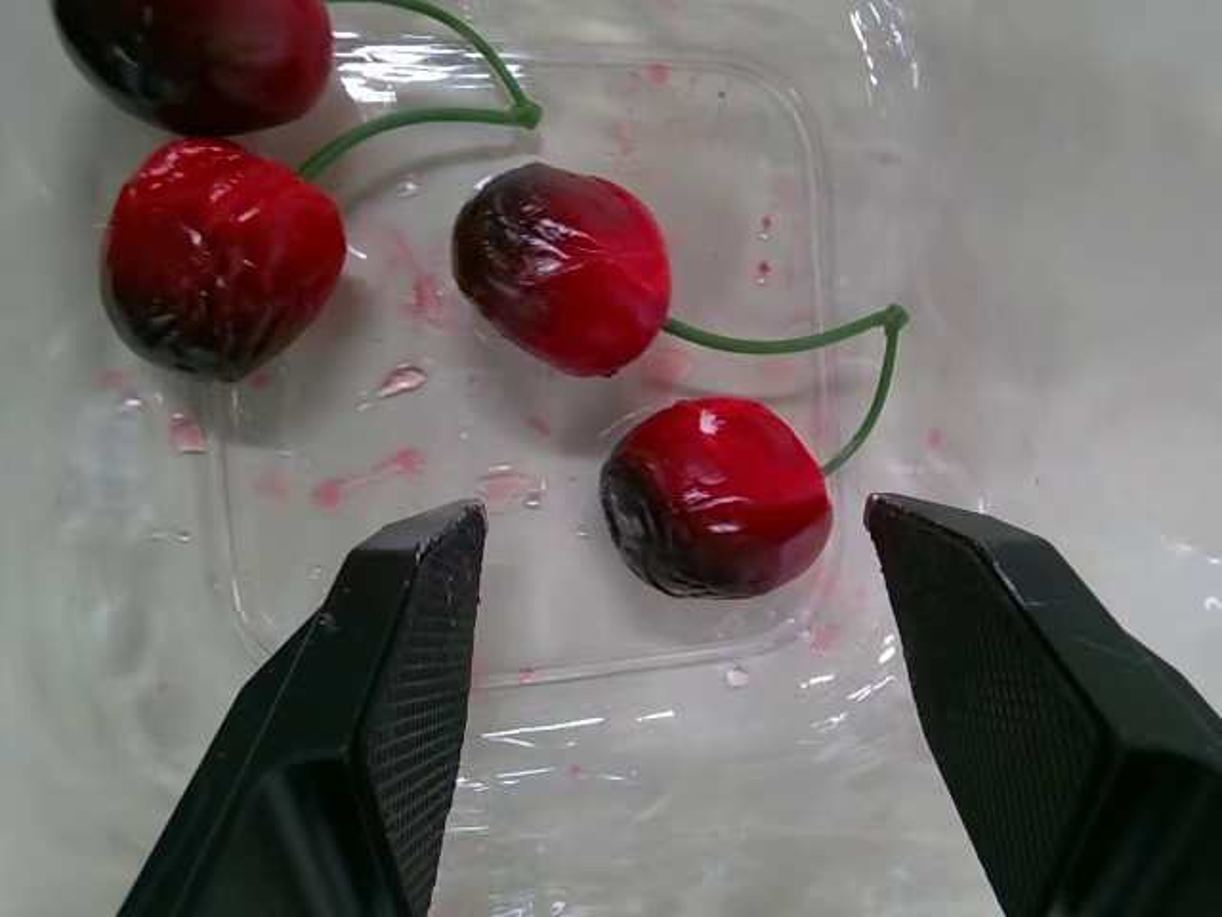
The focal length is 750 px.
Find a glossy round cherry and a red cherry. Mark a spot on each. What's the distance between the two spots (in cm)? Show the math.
Glossy round cherry: at (226, 249), depth ≈ 9.6 cm
Red cherry: at (562, 262), depth ≈ 10.2 cm
Offset across the image ≈ 4.3 cm
Depth offset = 10.2 - 9.6 = 0.6 cm
Straight-line distance = √(offset across the image² + depth offset²) = √(4.3² + 0.6²) = 4.3 cm
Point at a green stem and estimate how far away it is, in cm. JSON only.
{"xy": [892, 316], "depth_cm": 13.6}
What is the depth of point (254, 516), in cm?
12.0
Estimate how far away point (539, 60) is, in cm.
12.5
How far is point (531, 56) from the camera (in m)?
0.125
